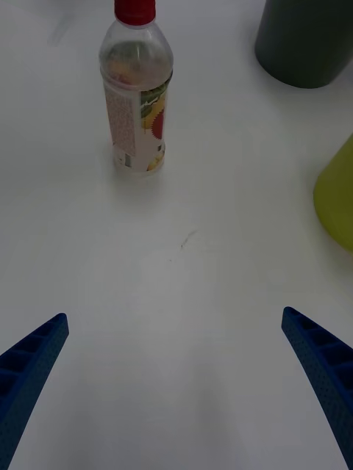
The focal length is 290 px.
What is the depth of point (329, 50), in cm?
41.7
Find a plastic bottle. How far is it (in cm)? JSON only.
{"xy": [137, 95], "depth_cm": 25.9}
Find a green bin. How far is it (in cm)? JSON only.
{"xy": [337, 195], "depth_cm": 35.0}
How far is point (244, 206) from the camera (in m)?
0.386
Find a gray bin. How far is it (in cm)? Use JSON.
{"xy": [305, 40], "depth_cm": 41.0}
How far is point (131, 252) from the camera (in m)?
0.346
